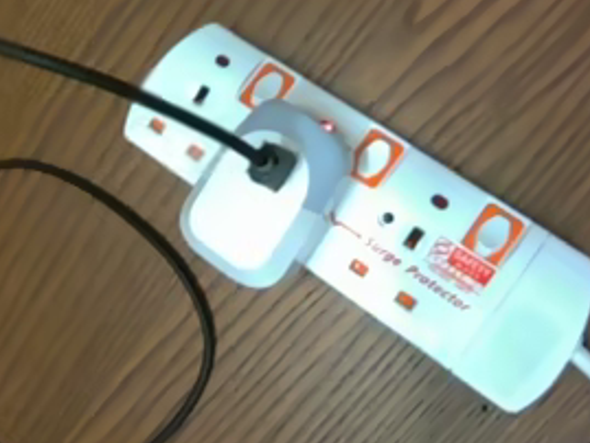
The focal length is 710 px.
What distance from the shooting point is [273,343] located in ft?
1.064

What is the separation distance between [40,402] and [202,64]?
19.3 centimetres

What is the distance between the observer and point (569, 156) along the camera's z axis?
0.962 feet

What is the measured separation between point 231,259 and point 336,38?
115 millimetres

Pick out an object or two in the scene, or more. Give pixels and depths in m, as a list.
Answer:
- strip (496, 310): 0.275 m
- white adapter (255, 216): 0.265 m

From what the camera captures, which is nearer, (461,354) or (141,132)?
(461,354)

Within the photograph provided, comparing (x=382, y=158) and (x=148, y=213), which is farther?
(x=148, y=213)

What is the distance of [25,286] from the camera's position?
14.10 inches

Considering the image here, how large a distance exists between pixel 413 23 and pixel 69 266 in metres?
0.201

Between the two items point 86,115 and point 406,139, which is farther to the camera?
point 86,115

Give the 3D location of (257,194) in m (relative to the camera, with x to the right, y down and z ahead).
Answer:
(-0.014, -0.010, 0.264)

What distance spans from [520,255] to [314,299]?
0.297ft

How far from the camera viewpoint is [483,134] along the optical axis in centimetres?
30.1

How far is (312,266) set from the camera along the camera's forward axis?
0.294 metres

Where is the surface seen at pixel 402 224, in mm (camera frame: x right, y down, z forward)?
(41, 1, 284)

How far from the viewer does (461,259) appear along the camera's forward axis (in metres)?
0.278

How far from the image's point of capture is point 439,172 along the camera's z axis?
28.5cm

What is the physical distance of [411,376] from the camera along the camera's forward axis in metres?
0.309
